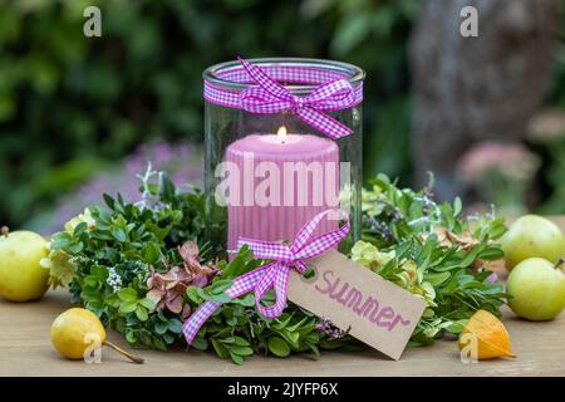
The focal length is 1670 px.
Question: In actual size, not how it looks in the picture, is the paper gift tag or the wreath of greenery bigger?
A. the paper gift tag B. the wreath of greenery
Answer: B.

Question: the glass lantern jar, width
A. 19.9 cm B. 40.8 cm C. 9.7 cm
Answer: C.

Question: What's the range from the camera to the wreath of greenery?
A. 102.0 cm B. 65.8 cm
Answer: A.

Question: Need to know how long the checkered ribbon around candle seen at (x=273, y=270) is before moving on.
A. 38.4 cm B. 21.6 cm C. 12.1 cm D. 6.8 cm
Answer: C.

